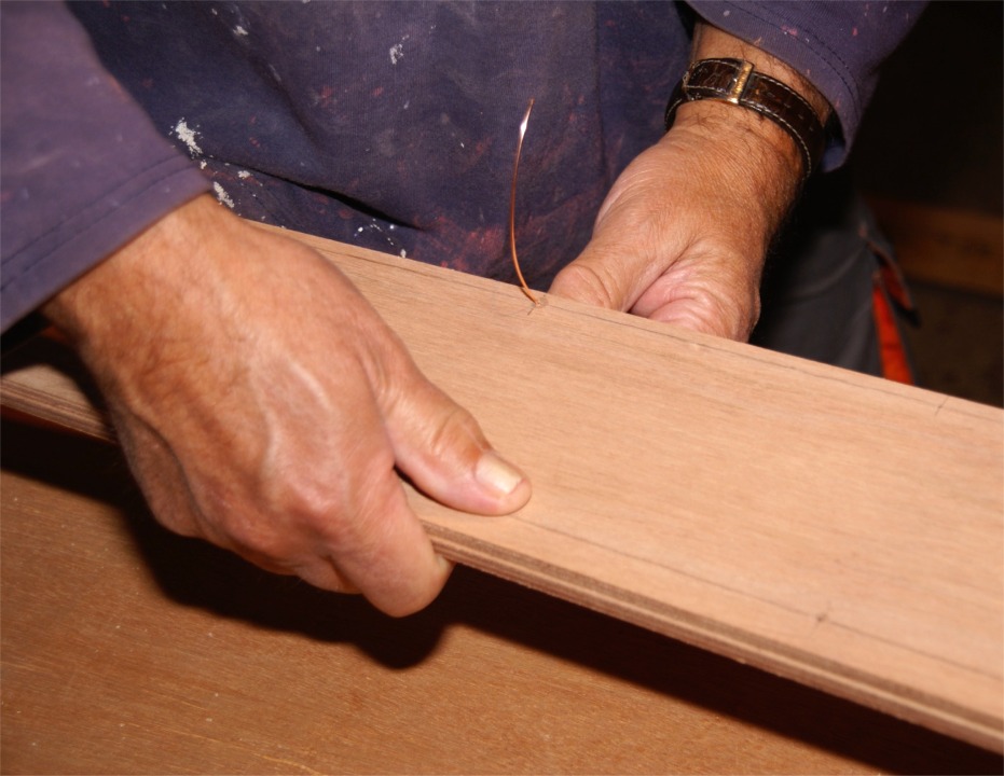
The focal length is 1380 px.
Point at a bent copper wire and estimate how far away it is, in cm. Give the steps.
Location: (513, 207)
Opposite edges: (524, 293), (531, 97)
Apparent span = sqrt((531 - 524)^2 + (293 - 97)^2) = 196 px
True span ≈ 7.8 cm
Depth = focal length * true span / apparent span = 1380 * 7.8 / 196 = 54.9 cm
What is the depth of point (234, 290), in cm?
42.5
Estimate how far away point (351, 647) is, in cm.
52.5
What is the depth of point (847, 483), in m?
0.431
